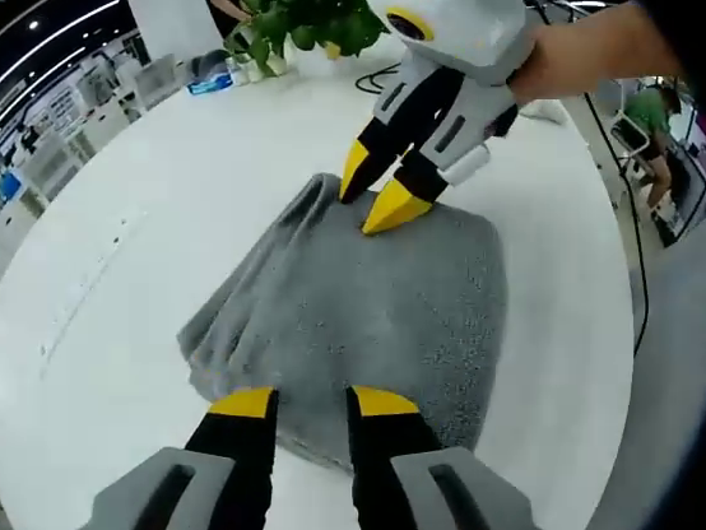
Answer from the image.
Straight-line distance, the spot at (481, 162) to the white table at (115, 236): 16.2 inches.
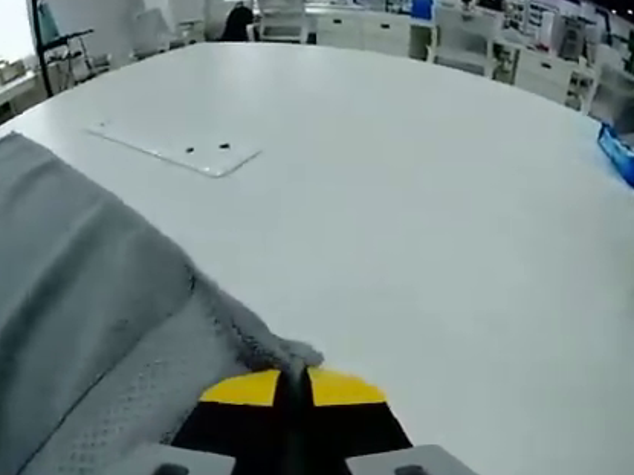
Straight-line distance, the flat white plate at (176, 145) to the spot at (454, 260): 10.7 inches.
